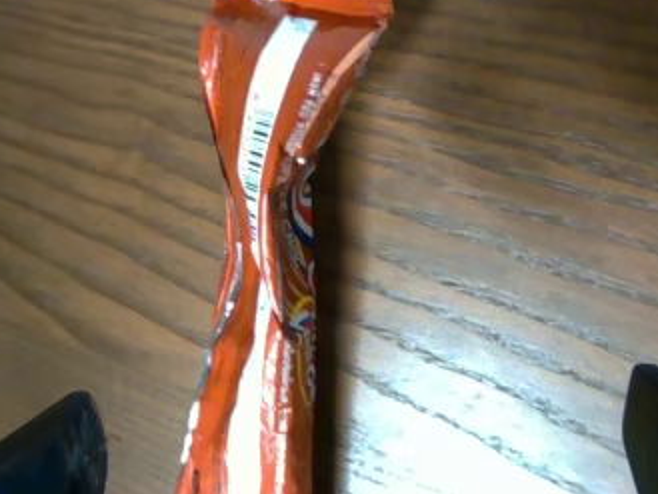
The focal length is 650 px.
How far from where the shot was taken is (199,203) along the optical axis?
7.70 inches

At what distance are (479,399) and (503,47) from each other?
8.9cm

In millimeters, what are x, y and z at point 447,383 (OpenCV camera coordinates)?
(31, 35, 172)

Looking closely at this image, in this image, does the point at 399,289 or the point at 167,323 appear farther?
the point at 167,323

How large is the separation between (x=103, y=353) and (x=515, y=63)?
15.8 centimetres

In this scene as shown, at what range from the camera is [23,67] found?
0.21 meters

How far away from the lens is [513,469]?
16.8cm

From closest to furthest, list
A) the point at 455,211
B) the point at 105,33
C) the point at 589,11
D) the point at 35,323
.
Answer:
the point at 589,11
the point at 455,211
the point at 105,33
the point at 35,323

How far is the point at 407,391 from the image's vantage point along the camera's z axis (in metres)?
0.18

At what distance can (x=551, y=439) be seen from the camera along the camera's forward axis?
16.3 cm

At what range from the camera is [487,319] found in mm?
165

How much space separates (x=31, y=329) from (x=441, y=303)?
0.15 meters

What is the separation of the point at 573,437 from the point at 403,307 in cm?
5.2

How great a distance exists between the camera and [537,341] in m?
0.16

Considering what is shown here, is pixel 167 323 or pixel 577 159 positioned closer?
pixel 577 159

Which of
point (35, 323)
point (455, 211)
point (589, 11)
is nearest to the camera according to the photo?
point (589, 11)

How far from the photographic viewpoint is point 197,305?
20.1 centimetres

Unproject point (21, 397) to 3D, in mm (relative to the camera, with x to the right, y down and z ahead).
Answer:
(-110, 53, 238)

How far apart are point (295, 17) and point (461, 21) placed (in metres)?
0.04

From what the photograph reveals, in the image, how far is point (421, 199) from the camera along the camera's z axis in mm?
168

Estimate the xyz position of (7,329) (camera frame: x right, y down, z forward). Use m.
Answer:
(-0.115, 0.029, 0.236)

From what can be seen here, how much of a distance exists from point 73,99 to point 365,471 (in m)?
0.15

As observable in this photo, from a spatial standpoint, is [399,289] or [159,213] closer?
[399,289]
